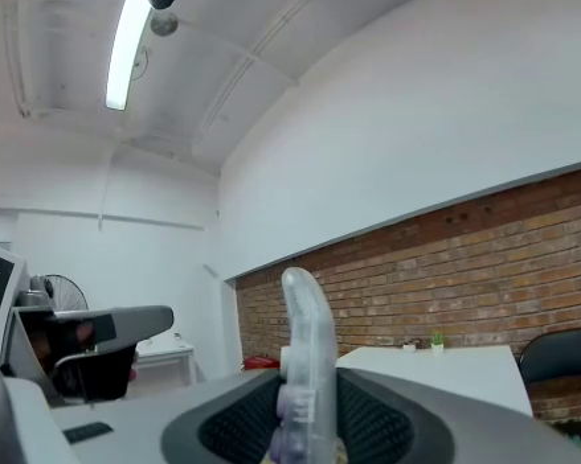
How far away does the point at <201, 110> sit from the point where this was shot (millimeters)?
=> Approximately 2100mm.
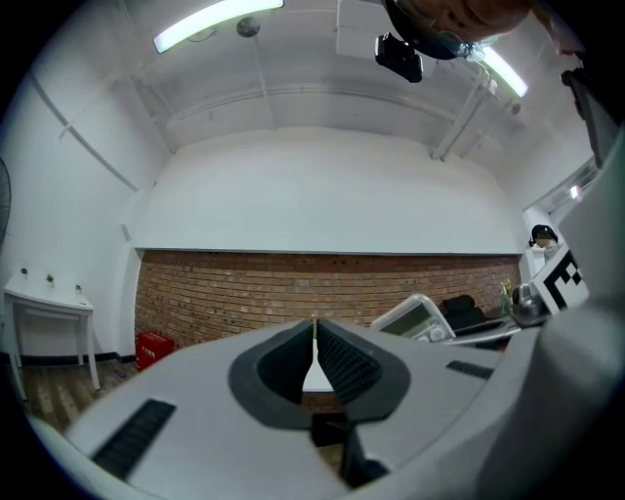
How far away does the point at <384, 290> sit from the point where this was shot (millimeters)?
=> Approximately 1100mm.
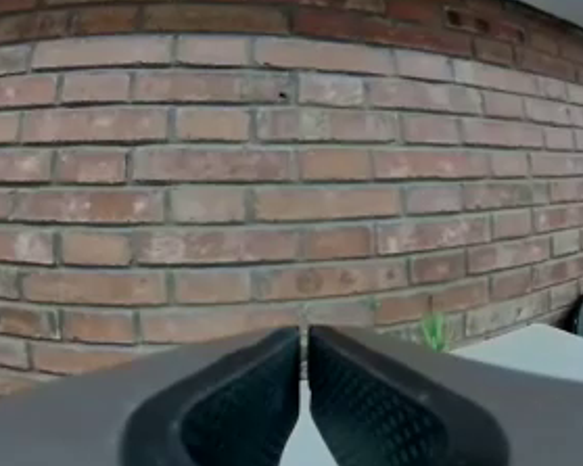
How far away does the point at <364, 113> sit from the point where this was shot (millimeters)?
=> Approximately 456mm.
